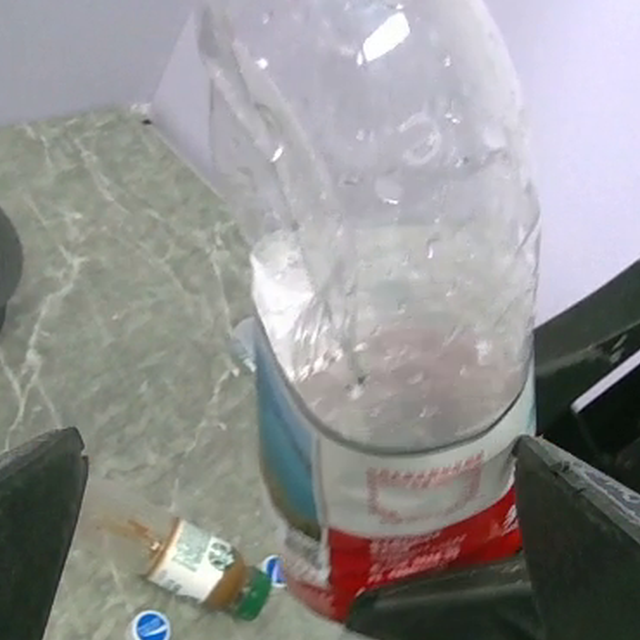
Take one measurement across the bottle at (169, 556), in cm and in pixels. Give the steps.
Real size ≈ 5.2 cm
Edge pixels: (156, 584), (187, 522)
Apparent size = √((187 − 156)² + (584 − 522)²) = 69 px
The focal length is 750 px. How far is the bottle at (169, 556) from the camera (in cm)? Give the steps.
Depth = focal length × real size / apparent size = 750 × 5.2 / 69 = 56.5 cm
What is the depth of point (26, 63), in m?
0.80
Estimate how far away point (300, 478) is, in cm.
14.8
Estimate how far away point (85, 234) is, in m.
0.80
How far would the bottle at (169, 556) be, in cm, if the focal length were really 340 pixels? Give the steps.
Depth = focal length × real size / apparent size = 340 × 5.2 / 69 = 25.6 cm
